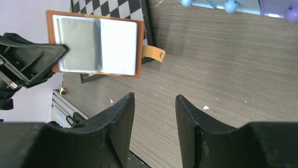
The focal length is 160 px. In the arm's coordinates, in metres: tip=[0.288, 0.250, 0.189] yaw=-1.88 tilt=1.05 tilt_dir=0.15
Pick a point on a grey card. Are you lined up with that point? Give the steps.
Grey card: pixel (77, 43)
Spot straight below the gripper: (215, 89)
Gap right in the image ≈ -0.179 m
Gap up in the image ≈ 0.078 m
Image right, in the arm's axes = (cos(yaw), sin(yaw)) = (cos(-1.88), sin(-1.88)) = (-0.304, -0.953)
Image up, in the arm's axes = (-sin(yaw), cos(yaw)) = (0.953, -0.304)
Move = gap right × image right + gap up × image up = -0.179 × (-0.304, -0.953) + 0.078 × (0.953, -0.304) = (0.129, 0.147) m
Target = tip + move = (0.288, 0.250) + (0.129, 0.147) = (0.417, 0.397) m
Distance to move = √(0.129² + 0.147²) = 0.196 m
Lined up (within 0.02 m)? 0.196 ≥ 0.02, so no
